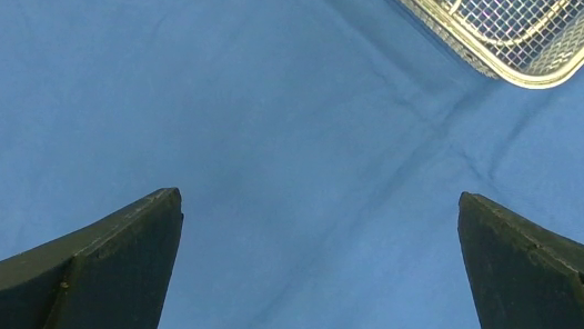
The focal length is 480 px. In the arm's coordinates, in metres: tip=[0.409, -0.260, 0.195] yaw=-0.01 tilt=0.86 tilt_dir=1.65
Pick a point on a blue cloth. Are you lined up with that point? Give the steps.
Blue cloth: at (124, 41)
Spot straight below the gripper: (349, 165)
Offset right in the picture: about -0.152 m
Offset up in the picture: about 0.083 m
Picture right, in the arm's axes = (cos(yaw), sin(yaw)) = (cos(-0.01), sin(-0.01)) = (1.000, -0.010)
Picture up, in the arm's axes = (-sin(yaw), cos(yaw)) = (0.010, 1.000)
Move = offset right * picture right + offset up * picture up = -0.152 * (1.000, -0.010) + 0.083 * (0.010, 1.000) = (-0.151, 0.085) m
Goal = tip + move = (0.409, -0.260) + (-0.151, 0.085) = (0.258, -0.175) m
Distance to move = sqrt((-0.151)^2 + 0.085^2) = 0.173 m
Lined up (within 0.02 m)? 0.173 >= 0.02, so no
